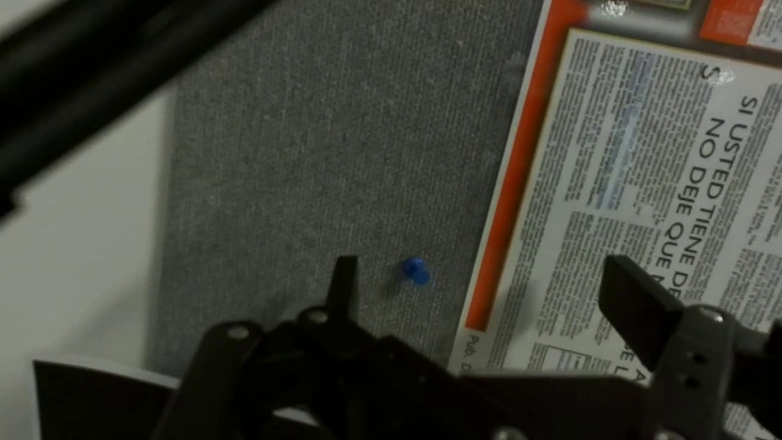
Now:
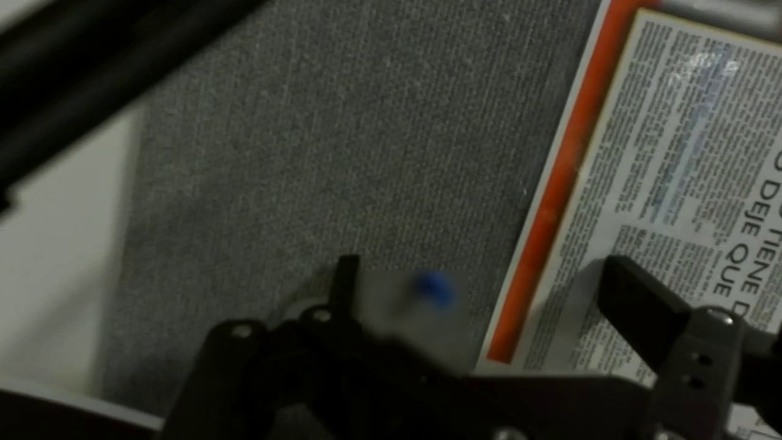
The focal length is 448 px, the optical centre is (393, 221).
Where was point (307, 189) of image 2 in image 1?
[307, 194]
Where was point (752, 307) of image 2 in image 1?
[690, 276]
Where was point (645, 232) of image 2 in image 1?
[593, 217]
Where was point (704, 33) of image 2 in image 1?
[627, 45]
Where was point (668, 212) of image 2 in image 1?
[611, 198]
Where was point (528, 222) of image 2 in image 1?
[491, 212]
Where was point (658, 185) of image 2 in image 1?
[601, 176]
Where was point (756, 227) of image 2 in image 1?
[688, 207]
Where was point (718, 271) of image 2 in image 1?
[658, 247]
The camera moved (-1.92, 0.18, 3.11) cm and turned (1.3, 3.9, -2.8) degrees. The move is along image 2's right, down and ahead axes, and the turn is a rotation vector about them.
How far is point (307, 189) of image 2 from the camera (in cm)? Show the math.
Match in image 1: (307, 194)
Lens distortion: small
With the camera's turn undone = (307, 194) rotated by (-1.3, -3.9, 2.8) degrees = (276, 199)
Shift in x = 276 - 307 = -31 px
Pixels from centre = 276 - 393 = -117 px
Depth = (focal length × move right - pixels from centre × move ahead) / shift = (448 × (-1.92) - (-117) × 3.11) / (-31) = (-860.16 - (-363.87)) / (-31) = -496.29 / (-31) = 16.0 cm
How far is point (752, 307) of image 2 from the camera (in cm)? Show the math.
Match in image 1: (690, 276)
Lens distortion: small
With the camera's turn undone = (690, 276) rotated by (-1.3, -3.9, 2.8) degrees = (646, 297)
Shift in x = 646 - 752 = -106 px
Pixels from centre = 646 - 393 = 253 px
Depth = (focal length × move right - pixels from centre × move ahead) / shift = (448 × (-1.92) - 253 × 3.11) / (-106) = (-860.16 - 786.83) / (-106) = -1646.99 / (-106) = 15.5 cm
